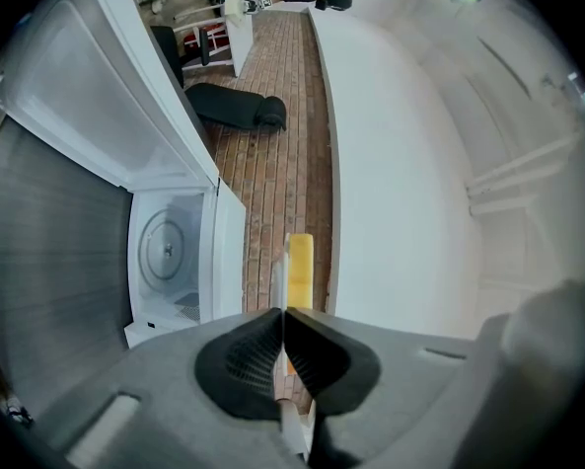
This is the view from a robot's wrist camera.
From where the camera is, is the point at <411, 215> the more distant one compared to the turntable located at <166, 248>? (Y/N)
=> Y
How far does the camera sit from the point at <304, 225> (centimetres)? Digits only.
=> 79.8
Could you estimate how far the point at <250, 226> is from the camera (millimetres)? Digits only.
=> 761
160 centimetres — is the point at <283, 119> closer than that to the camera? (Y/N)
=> Y
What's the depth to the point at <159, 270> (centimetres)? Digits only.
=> 32.1
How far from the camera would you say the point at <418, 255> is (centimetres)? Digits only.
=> 73.1
